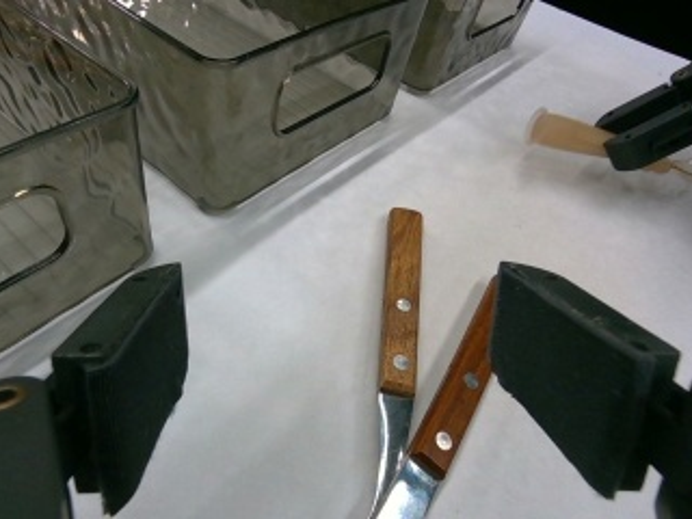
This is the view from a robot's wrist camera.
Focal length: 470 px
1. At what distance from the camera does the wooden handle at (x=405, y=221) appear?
approximately 0.22 m
